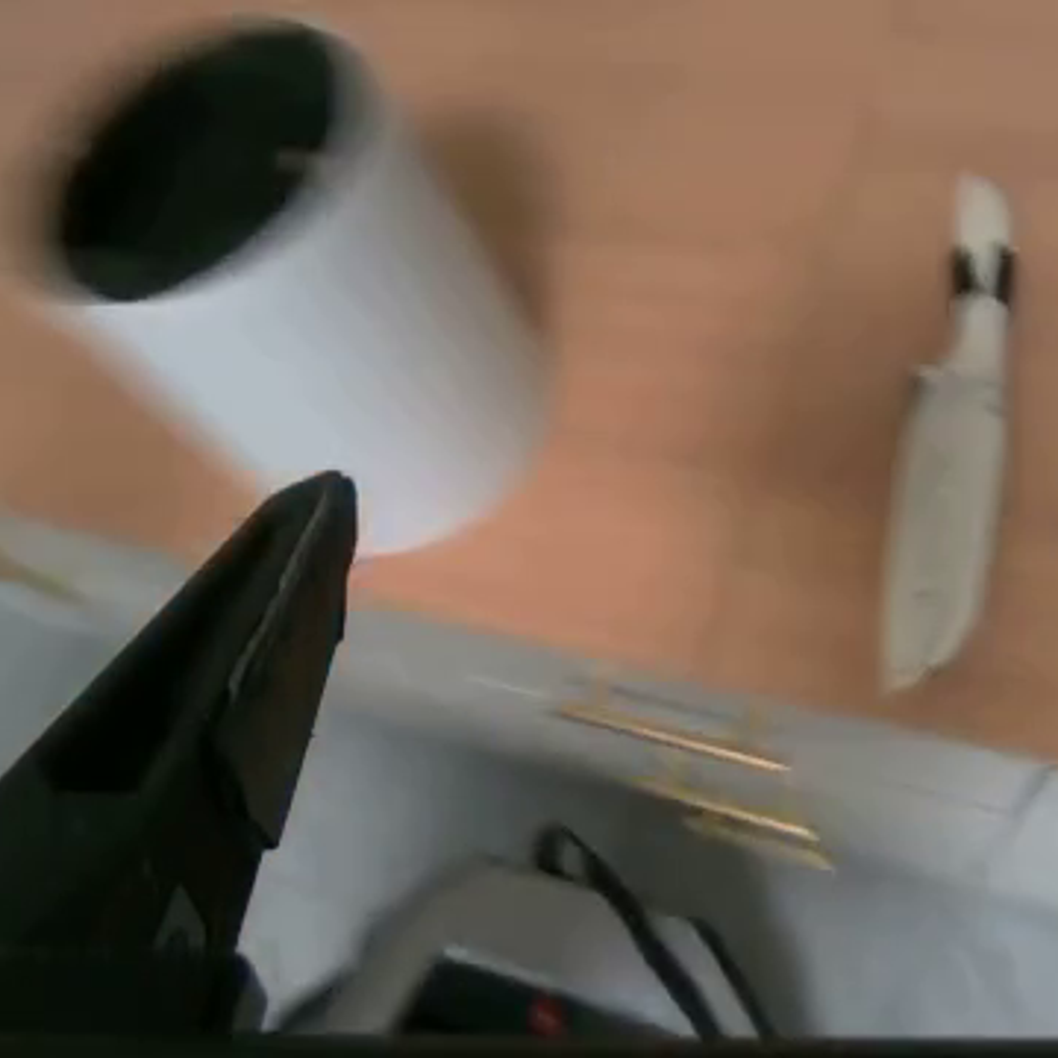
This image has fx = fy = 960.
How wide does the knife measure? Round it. 2 inches
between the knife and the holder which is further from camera The knife
